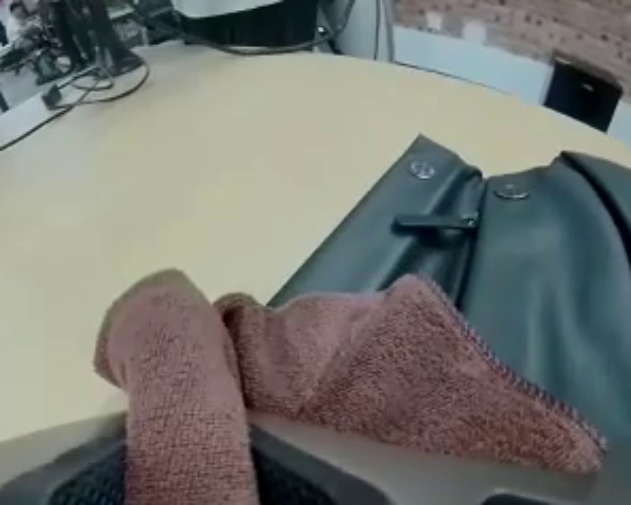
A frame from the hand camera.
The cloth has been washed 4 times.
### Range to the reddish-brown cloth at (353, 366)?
12.1 centimeters.

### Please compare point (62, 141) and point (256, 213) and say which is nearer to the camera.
Point (256, 213).

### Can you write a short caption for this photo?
A fuzzy cloth held by a gripper beside a dark, smooth item on a pale round-edged table.

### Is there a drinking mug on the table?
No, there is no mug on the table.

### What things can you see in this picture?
There is a reddish-brown cloth, a dark green leather-like item with metal snaps, a pale table, some black cables and part of a brick wall.

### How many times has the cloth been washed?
The cloth has been washed 4 times.

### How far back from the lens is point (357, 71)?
39.9 centimeters.

